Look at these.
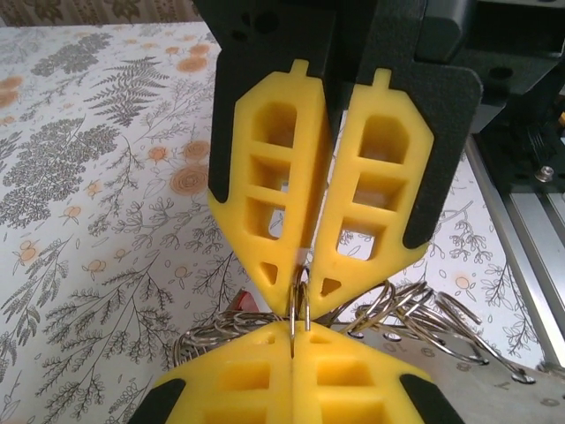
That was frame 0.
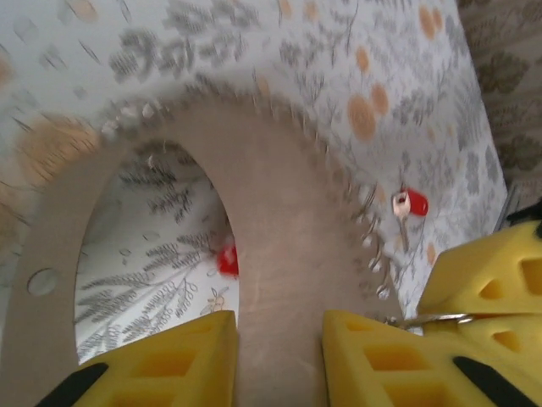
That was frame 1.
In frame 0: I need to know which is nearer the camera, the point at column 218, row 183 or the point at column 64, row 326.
point at column 218, row 183
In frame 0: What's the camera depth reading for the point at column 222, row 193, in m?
0.091
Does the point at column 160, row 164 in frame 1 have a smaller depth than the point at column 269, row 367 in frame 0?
no
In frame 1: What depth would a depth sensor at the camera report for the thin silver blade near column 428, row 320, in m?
0.091
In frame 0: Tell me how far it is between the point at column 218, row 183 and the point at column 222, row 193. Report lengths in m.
0.003
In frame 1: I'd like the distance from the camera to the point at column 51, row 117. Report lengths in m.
0.129
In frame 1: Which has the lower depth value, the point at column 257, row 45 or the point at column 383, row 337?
point at column 383, row 337
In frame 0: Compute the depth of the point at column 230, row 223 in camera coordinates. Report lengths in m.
0.092
